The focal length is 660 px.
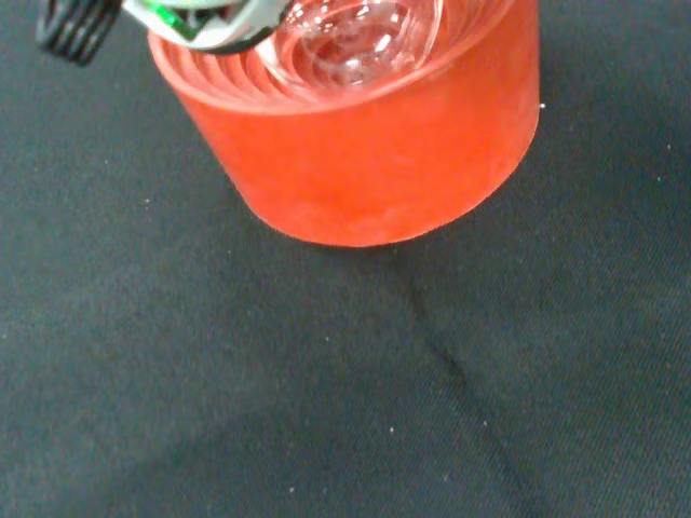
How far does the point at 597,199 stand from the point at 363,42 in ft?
0.232

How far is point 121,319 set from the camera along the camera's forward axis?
0.183 metres

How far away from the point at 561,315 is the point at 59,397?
0.423 ft

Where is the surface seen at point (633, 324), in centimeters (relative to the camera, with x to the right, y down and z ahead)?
(6.4, 1.4, 14.9)

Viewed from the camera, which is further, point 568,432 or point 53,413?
point 53,413

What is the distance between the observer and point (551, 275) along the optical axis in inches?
6.29

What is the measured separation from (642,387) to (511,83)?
7.3cm

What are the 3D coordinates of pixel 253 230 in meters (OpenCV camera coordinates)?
(-0.027, -0.008, 0.188)

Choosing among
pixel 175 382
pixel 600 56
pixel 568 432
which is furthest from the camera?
pixel 600 56

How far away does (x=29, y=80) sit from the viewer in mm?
248

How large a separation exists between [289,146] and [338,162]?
0.037ft

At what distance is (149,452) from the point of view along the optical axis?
16.1 cm

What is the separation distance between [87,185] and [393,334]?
0.380ft

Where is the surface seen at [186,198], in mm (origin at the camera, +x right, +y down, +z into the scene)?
(-49, -19, 201)

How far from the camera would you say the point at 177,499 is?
15.3 centimetres

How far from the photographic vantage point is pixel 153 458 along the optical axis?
16.0 cm

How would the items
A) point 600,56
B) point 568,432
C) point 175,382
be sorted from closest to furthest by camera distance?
point 568,432 < point 175,382 < point 600,56

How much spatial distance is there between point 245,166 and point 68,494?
0.090 metres

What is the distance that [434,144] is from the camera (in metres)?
0.148

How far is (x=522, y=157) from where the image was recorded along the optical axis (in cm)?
17.6

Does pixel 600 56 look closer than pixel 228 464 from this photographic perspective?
No

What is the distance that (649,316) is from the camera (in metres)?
0.149

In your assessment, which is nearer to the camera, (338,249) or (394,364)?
(394,364)
